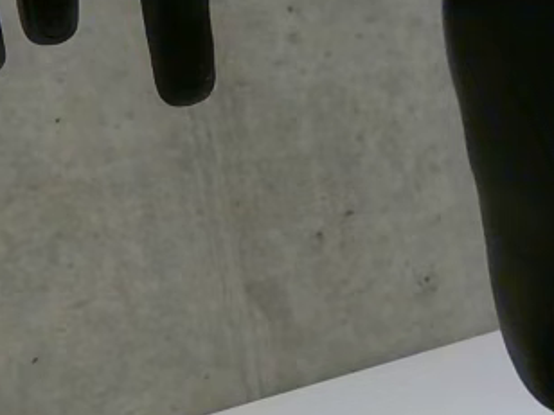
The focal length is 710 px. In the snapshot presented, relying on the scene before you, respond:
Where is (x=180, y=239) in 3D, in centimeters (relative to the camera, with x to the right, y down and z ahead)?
(-9.6, 3.2, 69.2)

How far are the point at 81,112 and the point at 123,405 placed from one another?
289 mm

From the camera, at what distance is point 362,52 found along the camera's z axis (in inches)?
29.68

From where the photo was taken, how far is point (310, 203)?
29.10 inches

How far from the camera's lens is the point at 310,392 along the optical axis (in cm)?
71.6

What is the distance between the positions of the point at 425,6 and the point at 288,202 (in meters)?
0.250

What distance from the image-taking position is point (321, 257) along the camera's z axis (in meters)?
0.746

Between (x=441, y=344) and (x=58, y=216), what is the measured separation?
438 mm

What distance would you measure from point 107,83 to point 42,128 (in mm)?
74

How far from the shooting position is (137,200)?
0.677 metres

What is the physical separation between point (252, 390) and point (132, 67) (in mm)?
346

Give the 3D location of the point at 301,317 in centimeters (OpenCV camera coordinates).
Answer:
(2.4, 11.5, 74.0)

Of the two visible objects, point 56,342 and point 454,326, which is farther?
point 454,326

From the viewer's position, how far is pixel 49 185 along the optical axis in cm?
64.7

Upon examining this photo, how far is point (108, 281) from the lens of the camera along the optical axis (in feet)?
2.194

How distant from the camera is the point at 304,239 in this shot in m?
0.739

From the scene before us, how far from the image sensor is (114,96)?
0.666m

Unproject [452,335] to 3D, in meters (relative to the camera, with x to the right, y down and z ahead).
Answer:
(0.192, 0.143, 0.803)

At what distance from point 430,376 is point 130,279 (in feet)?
1.027
